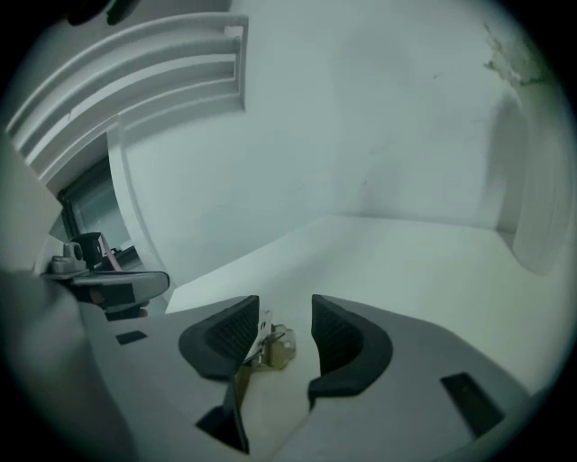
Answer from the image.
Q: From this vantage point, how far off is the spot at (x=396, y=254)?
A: 8.5 inches.
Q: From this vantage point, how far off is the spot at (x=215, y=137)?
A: 31.4 inches.
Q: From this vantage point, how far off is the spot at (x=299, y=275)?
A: 10.3 inches.
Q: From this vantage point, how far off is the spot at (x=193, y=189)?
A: 31.1 inches.
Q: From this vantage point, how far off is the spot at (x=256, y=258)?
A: 14.7 inches.
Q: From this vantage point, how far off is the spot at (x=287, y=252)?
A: 14.2 inches.
